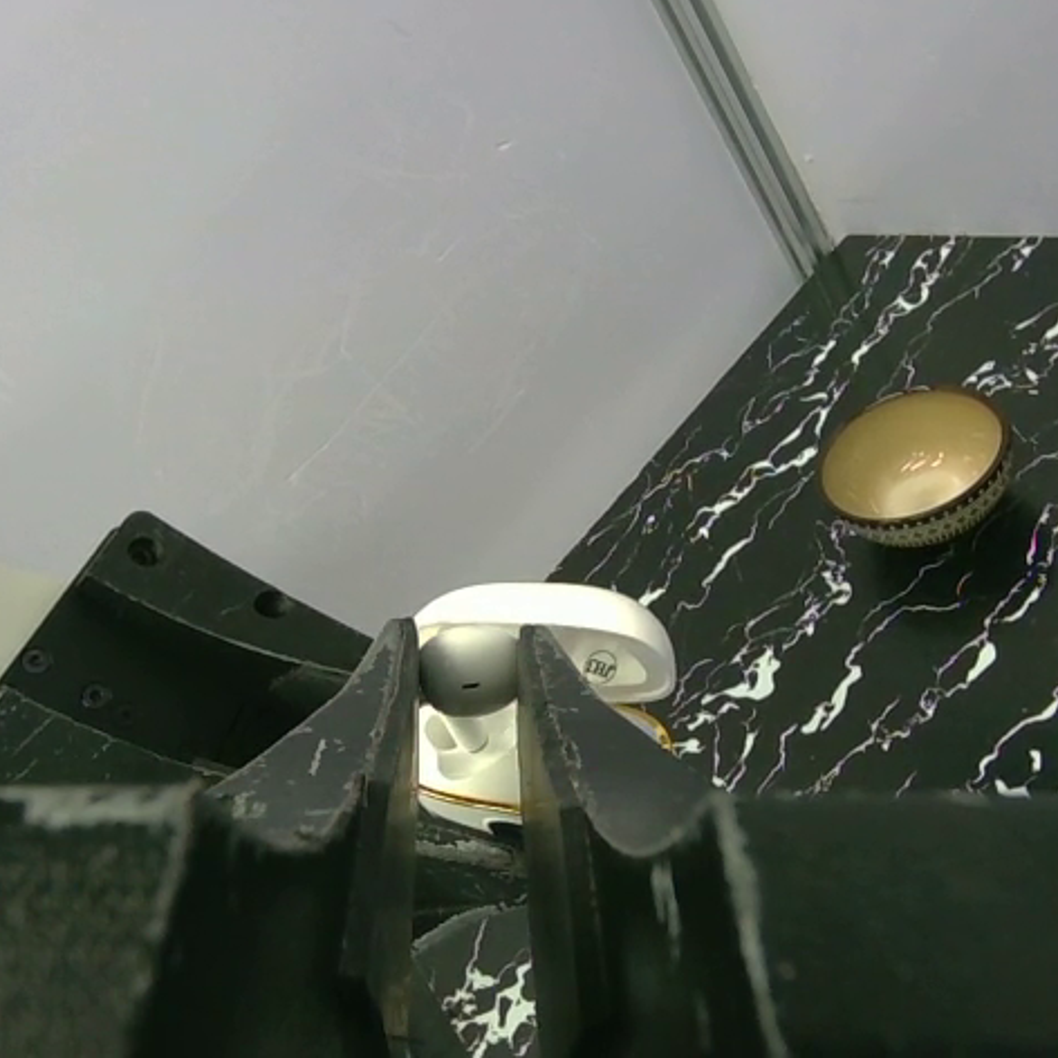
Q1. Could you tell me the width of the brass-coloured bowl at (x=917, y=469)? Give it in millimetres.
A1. Probably around 109 millimetres.

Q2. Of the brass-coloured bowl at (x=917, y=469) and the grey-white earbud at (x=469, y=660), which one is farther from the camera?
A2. The brass-coloured bowl sits farther back.

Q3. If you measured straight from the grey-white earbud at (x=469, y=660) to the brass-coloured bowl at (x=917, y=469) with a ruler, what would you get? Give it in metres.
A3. Just about 0.503 metres.

